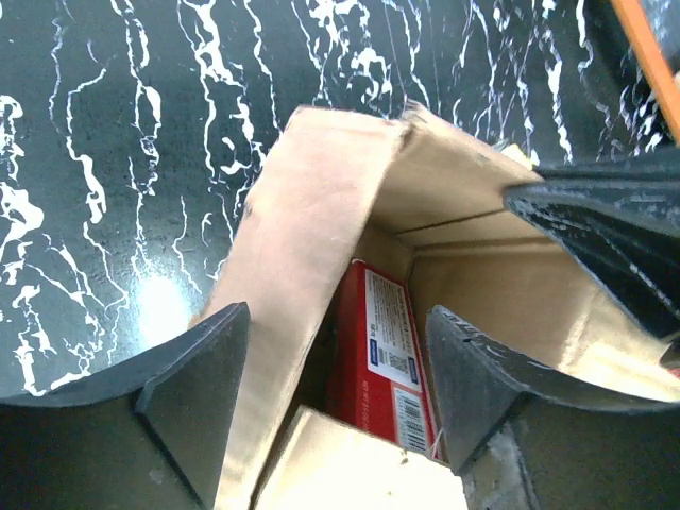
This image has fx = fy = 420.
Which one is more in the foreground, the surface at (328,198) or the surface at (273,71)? surface at (328,198)
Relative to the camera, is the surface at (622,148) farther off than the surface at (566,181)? Yes
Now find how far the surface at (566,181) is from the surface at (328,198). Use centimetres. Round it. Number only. 9
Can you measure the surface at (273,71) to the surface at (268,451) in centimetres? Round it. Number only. 30
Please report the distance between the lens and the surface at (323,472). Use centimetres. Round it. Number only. 15
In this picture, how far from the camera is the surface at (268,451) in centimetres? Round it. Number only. 14
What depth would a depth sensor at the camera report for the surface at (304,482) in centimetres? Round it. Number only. 14
